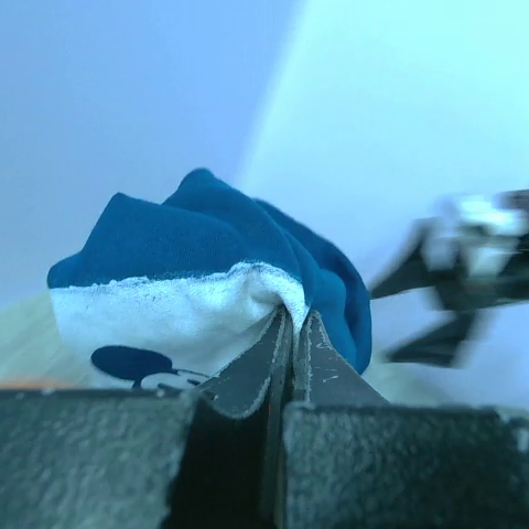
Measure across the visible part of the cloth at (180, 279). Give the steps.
Physical span ≈ 11.4 cm
Edges: (49, 292), (351, 264)
Apparent span = sqrt((351 - 49)^2 + (292 - 264)^2) = 303 px
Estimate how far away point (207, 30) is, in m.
0.625
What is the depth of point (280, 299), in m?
0.134
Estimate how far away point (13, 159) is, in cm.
51.9
